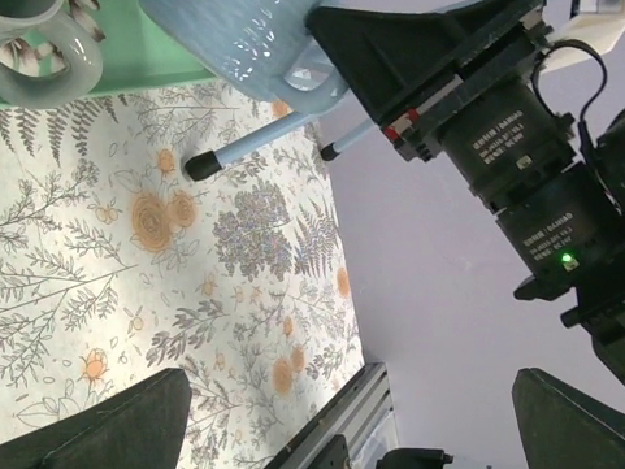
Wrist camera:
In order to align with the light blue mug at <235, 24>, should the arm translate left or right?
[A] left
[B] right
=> [A] left
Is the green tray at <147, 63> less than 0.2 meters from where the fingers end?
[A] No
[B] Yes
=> [A] No
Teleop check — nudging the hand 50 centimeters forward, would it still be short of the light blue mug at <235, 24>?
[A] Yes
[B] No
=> [B] No
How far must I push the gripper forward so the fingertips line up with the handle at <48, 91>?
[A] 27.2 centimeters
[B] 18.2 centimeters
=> [B] 18.2 centimeters
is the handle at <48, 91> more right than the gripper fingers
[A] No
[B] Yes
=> [A] No
